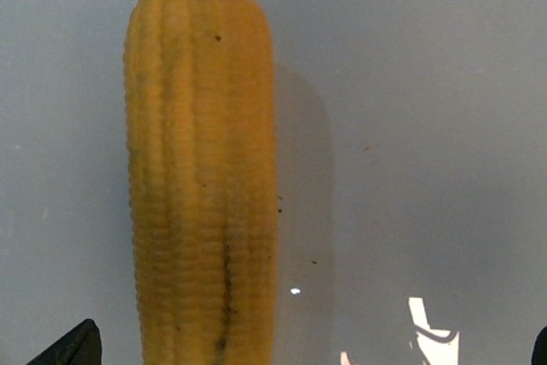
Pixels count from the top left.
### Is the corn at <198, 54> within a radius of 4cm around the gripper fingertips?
nope

